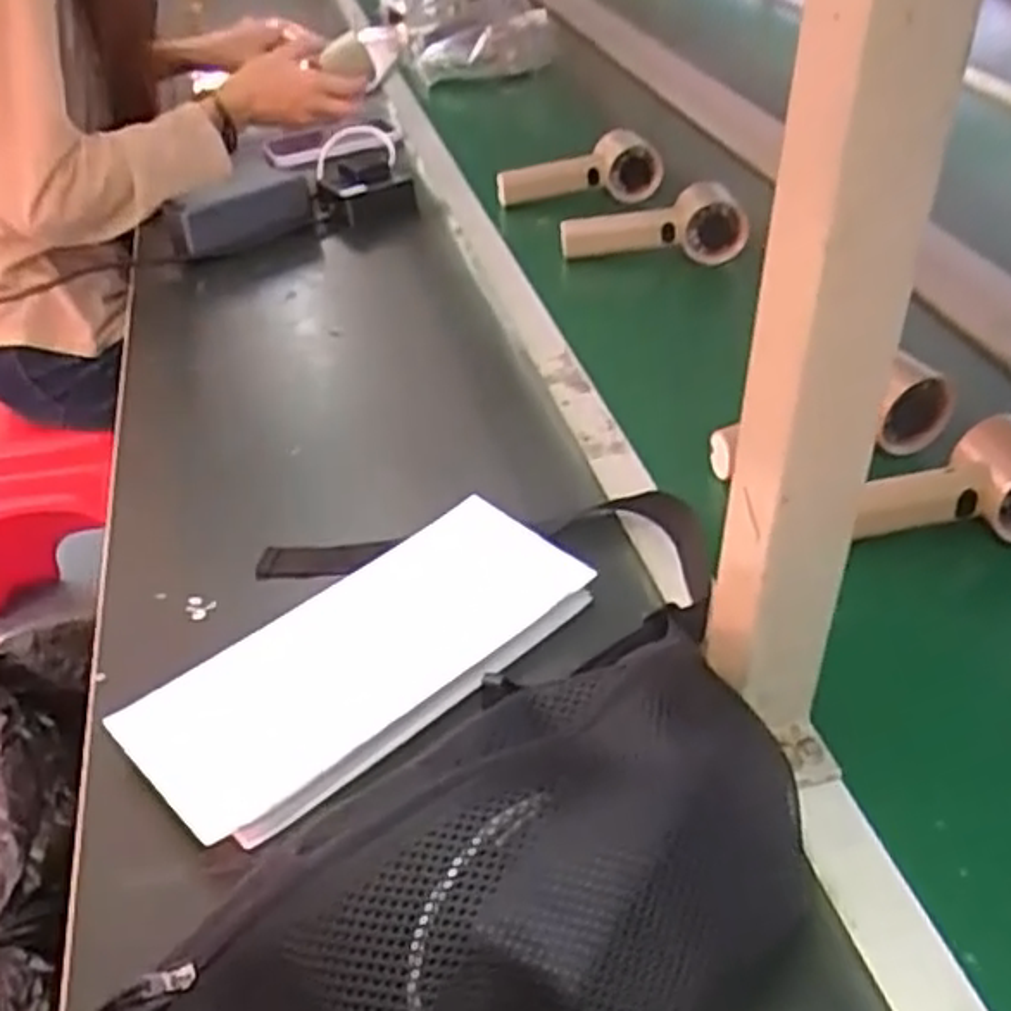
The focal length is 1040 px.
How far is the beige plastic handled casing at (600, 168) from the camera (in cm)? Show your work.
Opposite edges: (496, 175), (664, 171)
Actual size ≈ 16.4 cm
Size in the image = sqrt((664 - 496)^2 + (175 - 171)^2) = 168 px
Distance = focal length * actual size / size in the image = 1040 * 16.4 / 168 = 101.5 cm
